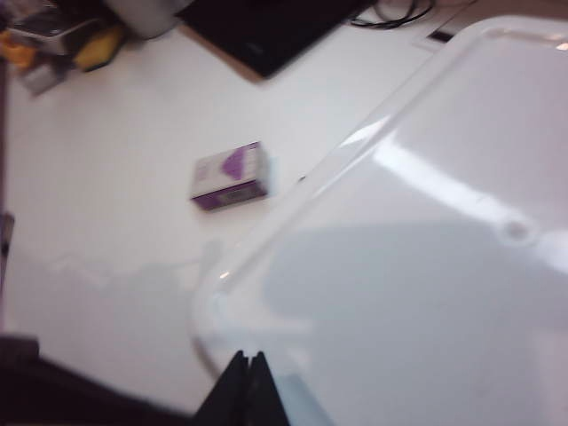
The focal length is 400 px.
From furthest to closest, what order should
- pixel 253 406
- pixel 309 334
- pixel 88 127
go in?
1. pixel 88 127
2. pixel 309 334
3. pixel 253 406

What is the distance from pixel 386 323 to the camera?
0.259 metres

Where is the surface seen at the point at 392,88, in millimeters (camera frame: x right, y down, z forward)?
(105, -125, 411)

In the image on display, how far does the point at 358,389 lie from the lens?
242 mm

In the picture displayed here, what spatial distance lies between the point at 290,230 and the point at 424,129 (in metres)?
0.145

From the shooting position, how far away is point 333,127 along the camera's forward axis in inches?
16.17

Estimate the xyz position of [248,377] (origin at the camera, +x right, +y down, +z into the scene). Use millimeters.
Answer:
(-10, 41, 99)

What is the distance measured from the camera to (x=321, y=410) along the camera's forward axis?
242 millimetres

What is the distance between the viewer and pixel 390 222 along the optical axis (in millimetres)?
301

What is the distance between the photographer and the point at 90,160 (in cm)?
57.2

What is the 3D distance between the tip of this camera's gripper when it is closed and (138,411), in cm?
7.9

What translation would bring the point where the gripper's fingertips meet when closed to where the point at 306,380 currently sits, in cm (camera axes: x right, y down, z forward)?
(2.0, 6.9, 16.0)

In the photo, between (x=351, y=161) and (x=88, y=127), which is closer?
(x=351, y=161)

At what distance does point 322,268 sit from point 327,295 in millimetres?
23

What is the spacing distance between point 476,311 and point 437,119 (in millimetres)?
175

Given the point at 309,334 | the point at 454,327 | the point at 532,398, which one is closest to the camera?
the point at 532,398

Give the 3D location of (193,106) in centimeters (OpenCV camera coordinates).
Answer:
(-13.1, -14.2, 55.1)

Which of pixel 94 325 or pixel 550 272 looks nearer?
pixel 550 272

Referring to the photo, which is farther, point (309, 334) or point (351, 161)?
point (351, 161)

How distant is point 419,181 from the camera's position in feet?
1.041

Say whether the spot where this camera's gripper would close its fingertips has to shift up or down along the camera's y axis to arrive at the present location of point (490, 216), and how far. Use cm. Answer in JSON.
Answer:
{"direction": "up", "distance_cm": 3.4}

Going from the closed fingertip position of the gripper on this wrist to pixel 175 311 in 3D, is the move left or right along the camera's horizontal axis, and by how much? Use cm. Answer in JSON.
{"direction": "left", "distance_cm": 8.9}

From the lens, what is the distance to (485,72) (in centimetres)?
36.6

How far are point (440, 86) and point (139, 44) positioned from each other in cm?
62.0

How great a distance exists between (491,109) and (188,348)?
31.4cm

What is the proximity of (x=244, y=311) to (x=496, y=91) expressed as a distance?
279 millimetres

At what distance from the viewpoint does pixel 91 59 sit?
0.781 meters
